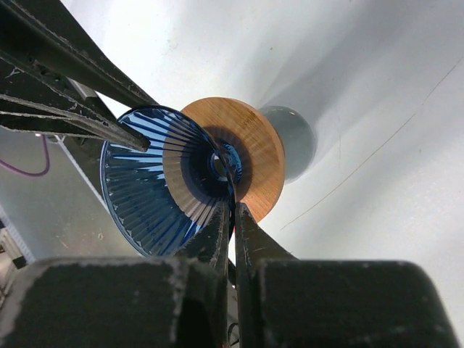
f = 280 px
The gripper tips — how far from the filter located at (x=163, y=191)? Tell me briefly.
Measured at the fingertips, my distance to the filter located at (x=163, y=191) is 82 millimeters.
